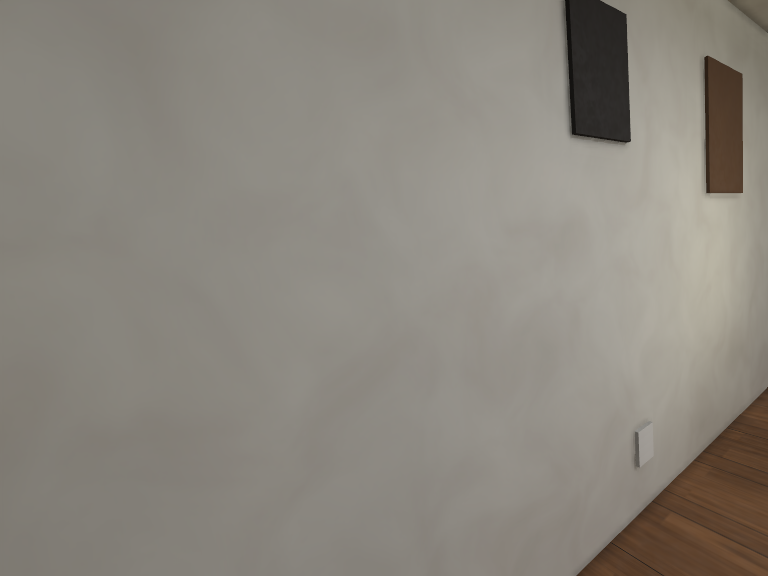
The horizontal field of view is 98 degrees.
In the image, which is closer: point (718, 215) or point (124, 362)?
point (124, 362)

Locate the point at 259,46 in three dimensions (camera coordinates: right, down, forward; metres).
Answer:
(-0.253, -0.491, 0.677)

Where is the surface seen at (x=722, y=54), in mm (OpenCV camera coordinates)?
(1963, -1354, 1929)

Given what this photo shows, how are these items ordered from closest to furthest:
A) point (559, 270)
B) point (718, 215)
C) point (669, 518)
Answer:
point (559, 270) < point (669, 518) < point (718, 215)

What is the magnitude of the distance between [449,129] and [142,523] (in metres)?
1.118

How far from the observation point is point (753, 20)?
2172mm

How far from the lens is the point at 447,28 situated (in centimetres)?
91.7

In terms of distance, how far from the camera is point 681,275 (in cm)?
173.5

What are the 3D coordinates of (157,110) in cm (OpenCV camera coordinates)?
(-40.5, -31.7, 59.5)

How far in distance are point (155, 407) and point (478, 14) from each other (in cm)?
128.4

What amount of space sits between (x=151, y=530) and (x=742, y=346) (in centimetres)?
331.0

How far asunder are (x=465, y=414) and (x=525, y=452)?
1.107 feet

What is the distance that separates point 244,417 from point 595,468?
1.426 m

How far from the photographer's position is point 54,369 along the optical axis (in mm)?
537

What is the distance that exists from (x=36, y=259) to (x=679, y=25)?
8.554 ft

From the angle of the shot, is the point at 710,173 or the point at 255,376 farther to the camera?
the point at 710,173

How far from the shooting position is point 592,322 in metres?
1.324

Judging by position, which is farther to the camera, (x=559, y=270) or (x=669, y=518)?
(x=669, y=518)

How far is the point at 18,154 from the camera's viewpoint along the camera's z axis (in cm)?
50.9

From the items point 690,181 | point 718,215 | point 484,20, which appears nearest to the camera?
point 484,20

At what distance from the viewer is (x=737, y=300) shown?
2185 mm

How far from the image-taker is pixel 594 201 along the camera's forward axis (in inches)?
51.43

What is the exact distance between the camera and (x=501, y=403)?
3.514 feet
